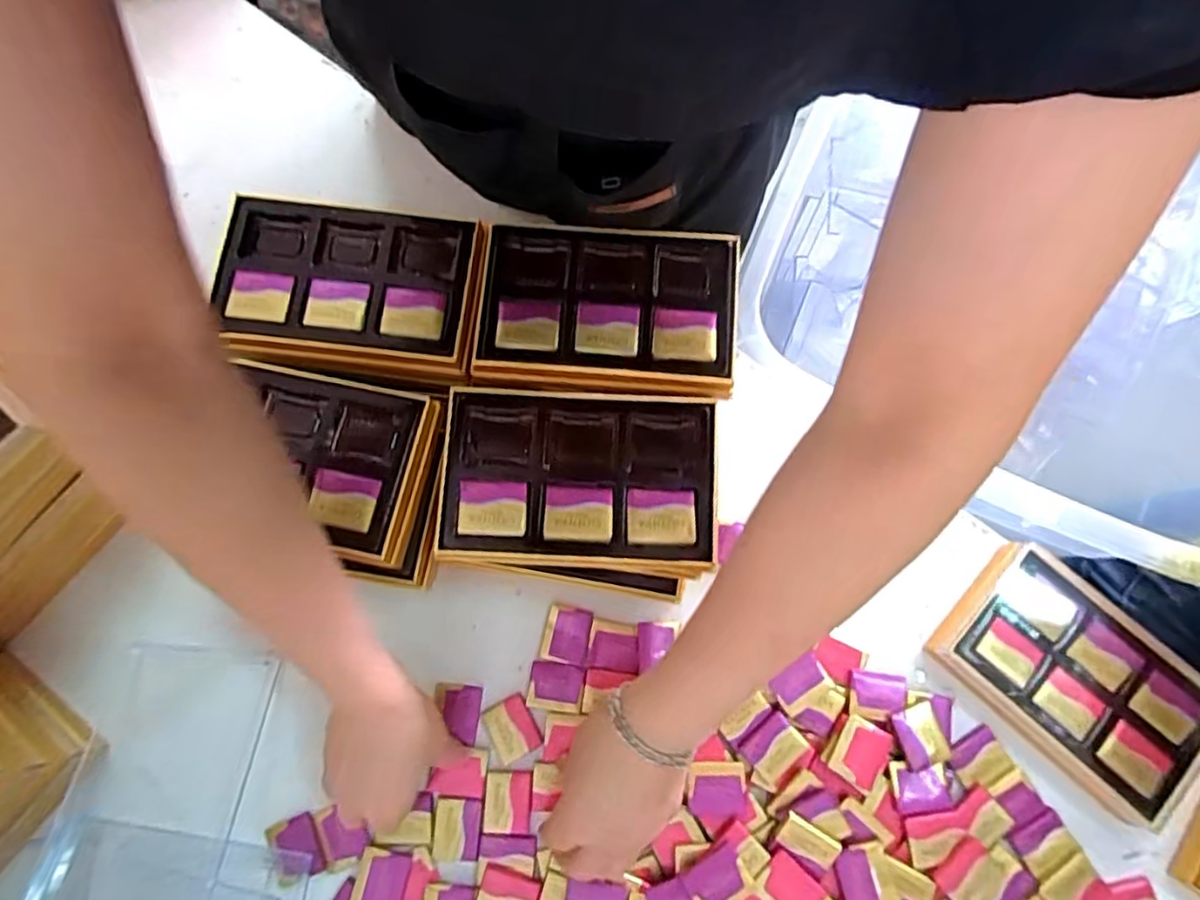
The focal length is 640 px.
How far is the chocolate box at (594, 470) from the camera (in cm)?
38.7
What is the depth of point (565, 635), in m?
0.47
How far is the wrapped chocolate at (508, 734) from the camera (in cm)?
45.7
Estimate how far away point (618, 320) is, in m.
0.40
